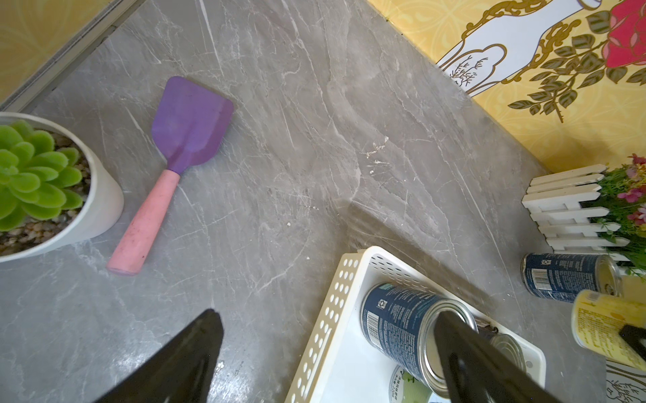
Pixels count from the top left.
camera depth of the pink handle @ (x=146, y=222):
22 centimeters
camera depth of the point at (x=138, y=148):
25 centimeters
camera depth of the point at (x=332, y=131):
35 centimeters
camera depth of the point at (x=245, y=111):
31 centimeters
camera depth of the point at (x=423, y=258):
38 centimeters
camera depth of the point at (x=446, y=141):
46 centimeters
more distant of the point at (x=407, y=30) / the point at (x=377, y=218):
The point at (x=407, y=30)
